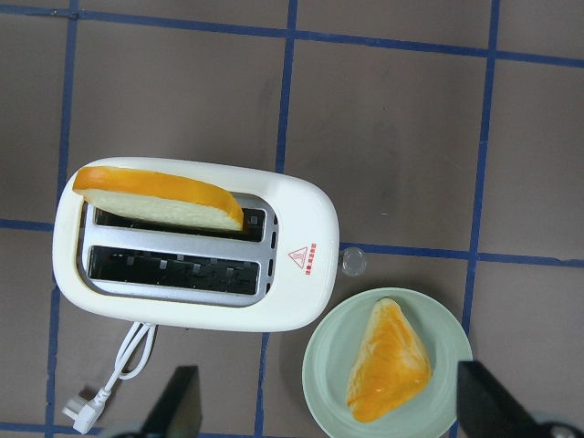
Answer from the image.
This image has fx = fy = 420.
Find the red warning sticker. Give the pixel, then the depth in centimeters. column 300, row 256, 33.3 cm
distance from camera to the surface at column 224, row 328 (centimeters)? 33.4
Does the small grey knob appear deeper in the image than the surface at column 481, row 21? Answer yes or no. No.
